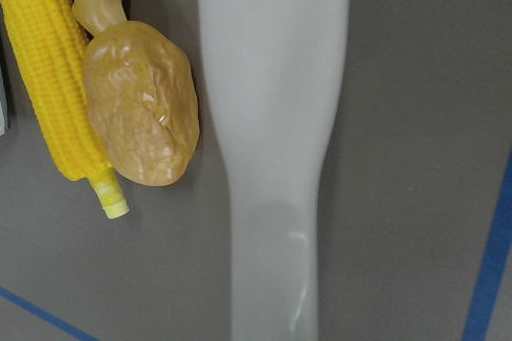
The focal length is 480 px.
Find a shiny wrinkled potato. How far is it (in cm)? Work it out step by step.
Location: (141, 99)
Opposite edges: (130, 20), (153, 185)
Apparent size = √((153 − 130)² + (185 − 20)²) = 167 px
Real size ≈ 9.2 cm
Distance = focal length × real size ÷ apparent size = 480 × 9.2 ÷ 167 = 26.4 cm
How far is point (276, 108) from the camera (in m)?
0.190
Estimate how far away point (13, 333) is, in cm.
45.3
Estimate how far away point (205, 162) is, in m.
0.301
